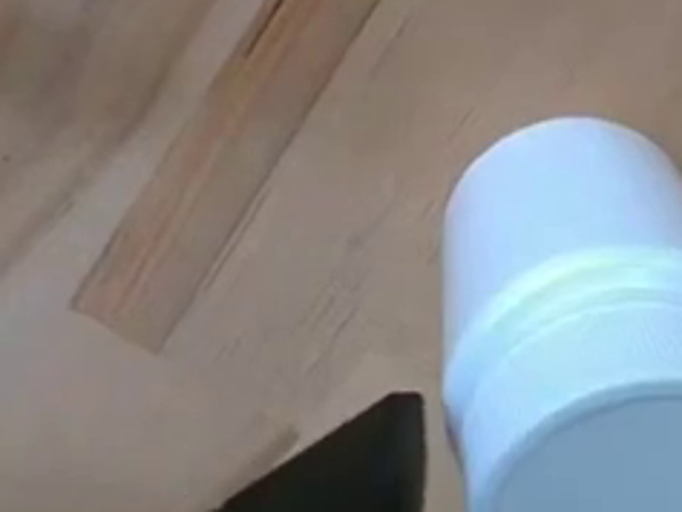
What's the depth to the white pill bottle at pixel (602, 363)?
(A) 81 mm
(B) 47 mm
(A)
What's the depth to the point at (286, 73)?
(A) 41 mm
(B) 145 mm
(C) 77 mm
(B)
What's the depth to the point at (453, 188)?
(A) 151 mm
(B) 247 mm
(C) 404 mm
(A)
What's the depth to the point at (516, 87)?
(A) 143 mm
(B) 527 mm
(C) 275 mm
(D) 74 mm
(A)
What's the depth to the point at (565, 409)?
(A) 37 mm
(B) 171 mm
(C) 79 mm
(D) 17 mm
(C)
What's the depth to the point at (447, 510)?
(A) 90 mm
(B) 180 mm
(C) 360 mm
(B)
